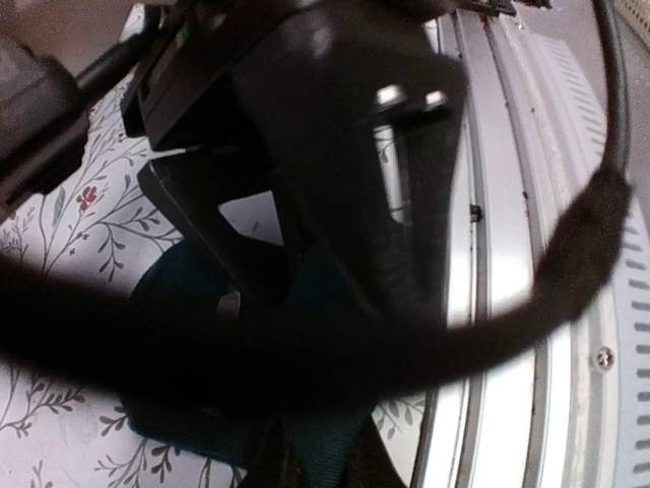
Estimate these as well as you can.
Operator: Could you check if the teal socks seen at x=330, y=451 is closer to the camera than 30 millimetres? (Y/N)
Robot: N.
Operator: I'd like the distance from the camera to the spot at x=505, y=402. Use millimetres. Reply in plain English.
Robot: Depth: 108 millimetres.
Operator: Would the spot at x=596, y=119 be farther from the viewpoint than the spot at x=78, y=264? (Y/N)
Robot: Y.
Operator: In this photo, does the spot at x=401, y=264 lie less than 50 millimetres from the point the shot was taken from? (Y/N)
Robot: N.
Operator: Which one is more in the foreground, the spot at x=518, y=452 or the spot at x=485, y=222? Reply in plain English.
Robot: It's the spot at x=518, y=452.
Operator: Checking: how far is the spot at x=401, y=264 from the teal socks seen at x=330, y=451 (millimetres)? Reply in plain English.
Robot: roughly 44 millimetres
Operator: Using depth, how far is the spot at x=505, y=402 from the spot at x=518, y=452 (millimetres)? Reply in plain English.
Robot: Roughly 21 millimetres.
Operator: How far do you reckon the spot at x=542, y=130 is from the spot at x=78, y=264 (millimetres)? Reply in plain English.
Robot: Looks like 266 millimetres.
